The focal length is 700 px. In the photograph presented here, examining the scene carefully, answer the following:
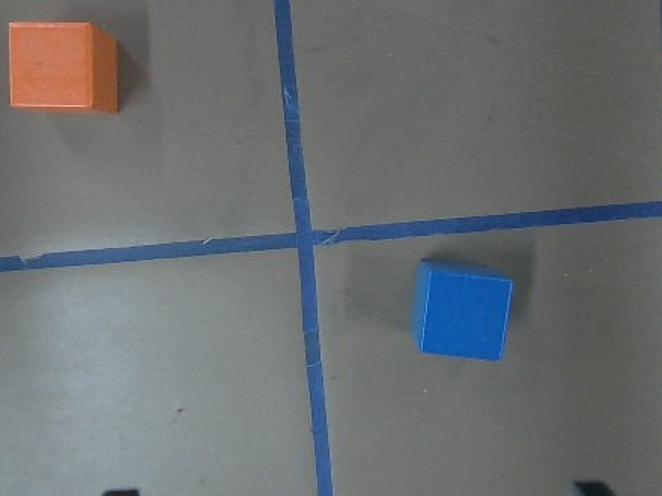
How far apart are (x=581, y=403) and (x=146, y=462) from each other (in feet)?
0.961

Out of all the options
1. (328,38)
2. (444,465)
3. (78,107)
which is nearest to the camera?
(78,107)

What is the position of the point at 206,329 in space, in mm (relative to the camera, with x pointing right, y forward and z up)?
(-83, 462, -55)

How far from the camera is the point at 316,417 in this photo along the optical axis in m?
0.468

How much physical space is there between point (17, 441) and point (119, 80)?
25.5 cm

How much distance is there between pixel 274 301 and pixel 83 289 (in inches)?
5.04

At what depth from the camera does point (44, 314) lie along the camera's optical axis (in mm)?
461

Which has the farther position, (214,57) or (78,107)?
(214,57)

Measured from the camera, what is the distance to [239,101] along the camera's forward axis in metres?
0.445

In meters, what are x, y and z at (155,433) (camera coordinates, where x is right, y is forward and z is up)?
(-0.119, 0.470, -0.126)

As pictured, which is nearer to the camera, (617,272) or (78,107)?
(78,107)

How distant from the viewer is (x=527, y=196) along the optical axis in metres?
0.451

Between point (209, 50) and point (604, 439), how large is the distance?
0.361 meters

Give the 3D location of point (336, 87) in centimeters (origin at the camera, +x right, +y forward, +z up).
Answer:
(0.3, 44.4, 10.2)

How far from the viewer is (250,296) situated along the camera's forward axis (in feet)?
1.507

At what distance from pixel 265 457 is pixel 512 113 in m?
0.277

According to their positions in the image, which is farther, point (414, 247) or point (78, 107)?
point (414, 247)

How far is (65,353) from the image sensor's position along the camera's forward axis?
1.524 ft

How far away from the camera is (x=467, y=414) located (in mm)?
467

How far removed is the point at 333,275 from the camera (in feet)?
1.501

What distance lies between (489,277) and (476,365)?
3.30 inches

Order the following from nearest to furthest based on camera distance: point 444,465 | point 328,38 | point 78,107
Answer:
point 78,107
point 328,38
point 444,465

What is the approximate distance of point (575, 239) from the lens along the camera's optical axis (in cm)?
45.4
